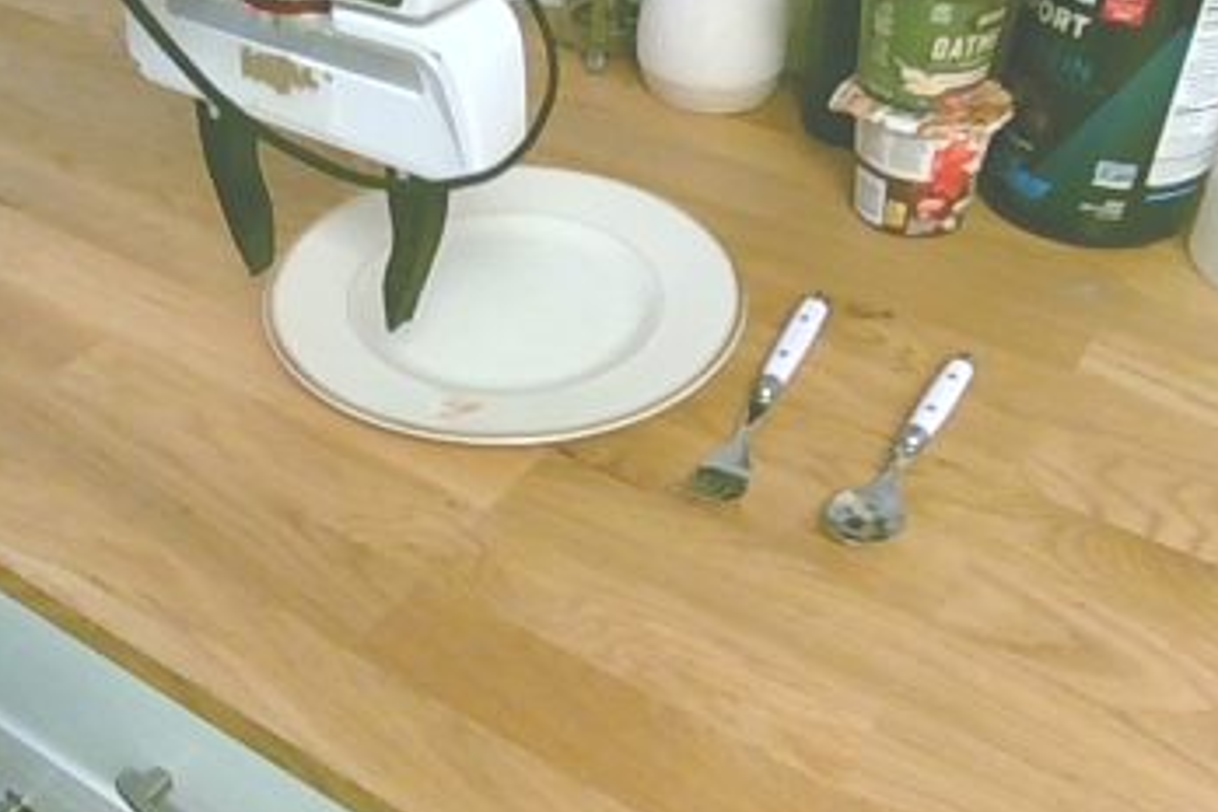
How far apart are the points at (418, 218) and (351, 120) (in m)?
0.054
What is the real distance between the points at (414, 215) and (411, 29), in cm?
9.9
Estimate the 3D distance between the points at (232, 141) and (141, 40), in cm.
6.0
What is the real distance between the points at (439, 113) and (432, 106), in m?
0.004
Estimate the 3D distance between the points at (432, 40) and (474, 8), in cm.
2.5
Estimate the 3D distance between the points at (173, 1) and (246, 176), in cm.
8.8
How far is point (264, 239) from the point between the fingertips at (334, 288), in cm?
4.3
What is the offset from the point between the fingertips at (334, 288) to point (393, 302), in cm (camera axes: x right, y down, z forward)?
3.3, 0.9, -3.6
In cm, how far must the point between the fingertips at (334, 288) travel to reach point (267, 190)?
5.8
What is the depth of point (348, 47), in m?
0.572
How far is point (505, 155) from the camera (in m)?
0.576
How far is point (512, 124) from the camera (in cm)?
57.4
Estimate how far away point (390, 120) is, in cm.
57.8
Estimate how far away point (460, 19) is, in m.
0.539
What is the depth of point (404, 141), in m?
0.580
